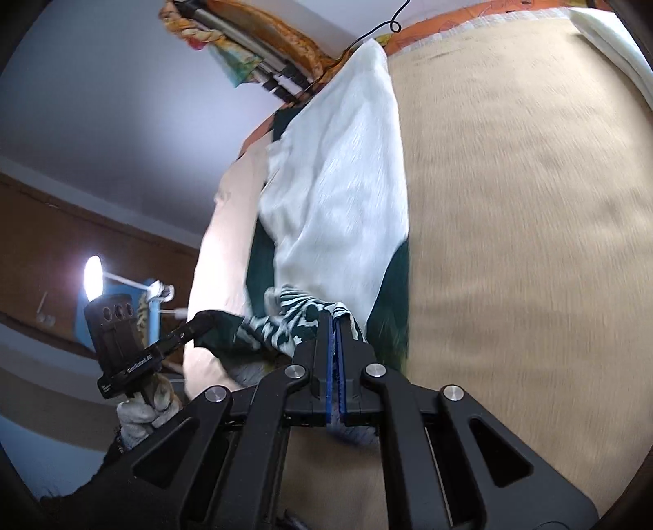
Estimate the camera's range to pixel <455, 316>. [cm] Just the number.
12.6
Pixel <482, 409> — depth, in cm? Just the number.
5.6
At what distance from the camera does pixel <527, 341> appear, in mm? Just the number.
94
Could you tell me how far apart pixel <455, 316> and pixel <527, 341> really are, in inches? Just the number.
1.8
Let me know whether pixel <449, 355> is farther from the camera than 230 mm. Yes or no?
no
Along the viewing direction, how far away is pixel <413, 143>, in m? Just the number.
0.173
